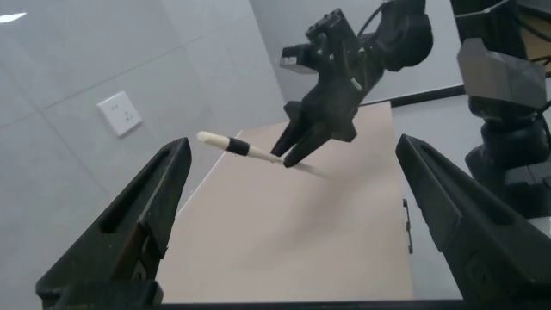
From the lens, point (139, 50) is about 75.8 centimeters away.
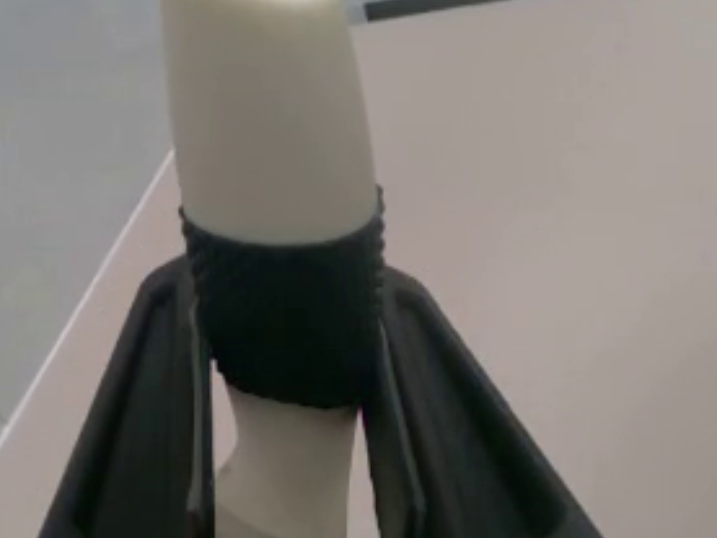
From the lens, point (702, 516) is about 47.1 centimeters away.
